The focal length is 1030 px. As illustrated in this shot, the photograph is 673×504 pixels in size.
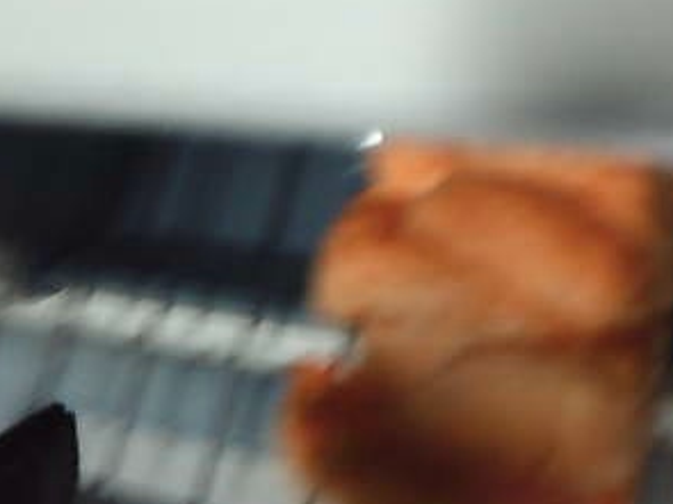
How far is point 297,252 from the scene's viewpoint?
27.0 centimetres

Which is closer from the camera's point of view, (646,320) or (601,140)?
(601,140)

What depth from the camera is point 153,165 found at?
300mm

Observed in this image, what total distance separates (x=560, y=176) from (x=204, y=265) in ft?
0.47

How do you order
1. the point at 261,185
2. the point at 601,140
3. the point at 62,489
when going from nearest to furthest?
the point at 601,140, the point at 62,489, the point at 261,185

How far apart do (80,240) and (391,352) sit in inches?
6.36

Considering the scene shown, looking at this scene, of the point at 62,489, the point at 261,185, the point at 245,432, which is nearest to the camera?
the point at 62,489

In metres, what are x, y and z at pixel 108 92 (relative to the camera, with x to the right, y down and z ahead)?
(-0.016, -0.011, 0.074)

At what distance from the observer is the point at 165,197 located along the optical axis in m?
0.29

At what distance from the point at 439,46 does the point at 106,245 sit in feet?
0.78

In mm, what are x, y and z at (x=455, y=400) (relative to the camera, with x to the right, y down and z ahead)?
(17, 21, 147)

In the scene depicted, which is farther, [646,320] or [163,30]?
[646,320]

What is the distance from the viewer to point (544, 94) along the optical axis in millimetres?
59

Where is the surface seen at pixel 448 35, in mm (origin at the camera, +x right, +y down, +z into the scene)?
(7, -13, 62)

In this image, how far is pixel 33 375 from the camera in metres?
0.29

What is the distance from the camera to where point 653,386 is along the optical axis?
0.15 m

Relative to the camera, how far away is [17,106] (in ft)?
0.26

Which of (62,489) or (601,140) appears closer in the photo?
(601,140)

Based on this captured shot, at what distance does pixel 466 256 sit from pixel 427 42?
86mm

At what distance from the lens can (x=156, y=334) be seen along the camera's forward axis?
0.27 meters

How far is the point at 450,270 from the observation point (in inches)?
5.79

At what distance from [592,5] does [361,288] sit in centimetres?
9.8

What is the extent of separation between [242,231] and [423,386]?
0.451 feet
